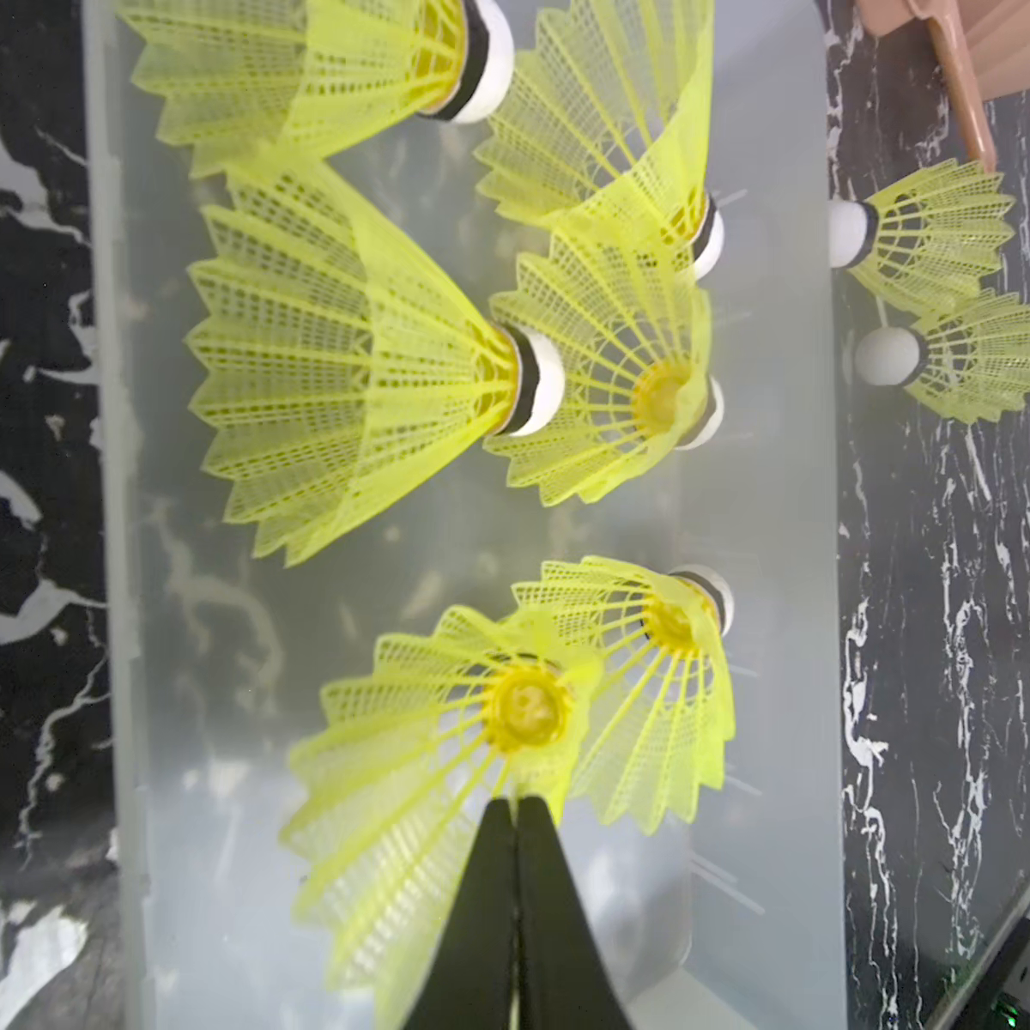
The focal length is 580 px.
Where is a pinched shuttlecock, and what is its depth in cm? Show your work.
Location: (917, 241)
Edge pixels: (904, 179), (949, 310)
Size in pixels = sqrt((949 - 904)^2 + (310 - 179)^2) = 139 px
Actual size ≈ 5.7 cm
Depth = focal length * actual size / size in pixels = 580 * 5.7 / 139 = 23.8 cm
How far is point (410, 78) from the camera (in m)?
0.113
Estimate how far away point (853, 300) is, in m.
0.285
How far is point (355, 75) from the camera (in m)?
0.098
